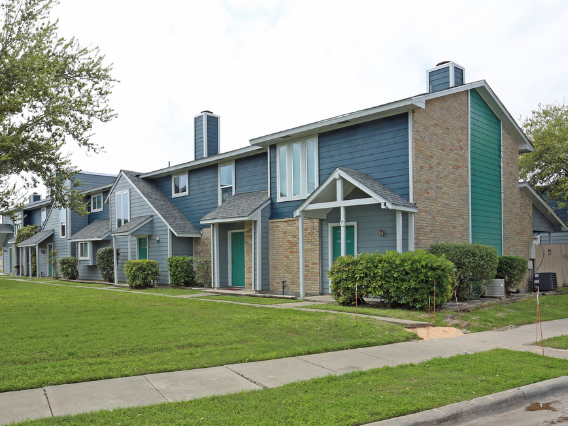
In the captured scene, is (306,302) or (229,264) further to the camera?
(229,264)

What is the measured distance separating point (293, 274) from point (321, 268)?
1.23 m

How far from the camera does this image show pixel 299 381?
6.07 m

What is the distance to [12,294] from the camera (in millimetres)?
17242

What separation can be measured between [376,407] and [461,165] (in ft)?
41.1

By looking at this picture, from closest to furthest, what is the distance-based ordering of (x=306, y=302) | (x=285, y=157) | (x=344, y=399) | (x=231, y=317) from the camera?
1. (x=344, y=399)
2. (x=231, y=317)
3. (x=306, y=302)
4. (x=285, y=157)

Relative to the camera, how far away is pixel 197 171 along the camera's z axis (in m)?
22.7

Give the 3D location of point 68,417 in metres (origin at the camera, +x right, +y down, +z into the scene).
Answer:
(-2.00, 1.90, 4.70)

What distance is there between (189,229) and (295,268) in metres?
6.71

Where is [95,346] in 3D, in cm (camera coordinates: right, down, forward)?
(-295, 209, 790)

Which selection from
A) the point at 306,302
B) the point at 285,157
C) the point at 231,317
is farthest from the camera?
the point at 285,157

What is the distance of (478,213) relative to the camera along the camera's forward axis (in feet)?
55.2

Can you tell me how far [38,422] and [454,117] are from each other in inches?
572

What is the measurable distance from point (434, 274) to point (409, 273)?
0.57 m

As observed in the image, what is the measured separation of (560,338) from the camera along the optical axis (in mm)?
9427

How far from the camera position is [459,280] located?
44.5ft

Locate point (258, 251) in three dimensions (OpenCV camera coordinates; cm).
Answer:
(-89, 134, 1779)

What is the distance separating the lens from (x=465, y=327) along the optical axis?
10.6 meters

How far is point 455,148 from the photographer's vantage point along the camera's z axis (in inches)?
628

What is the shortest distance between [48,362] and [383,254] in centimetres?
855

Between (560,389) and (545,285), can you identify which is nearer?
(560,389)

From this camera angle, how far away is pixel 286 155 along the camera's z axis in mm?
17684
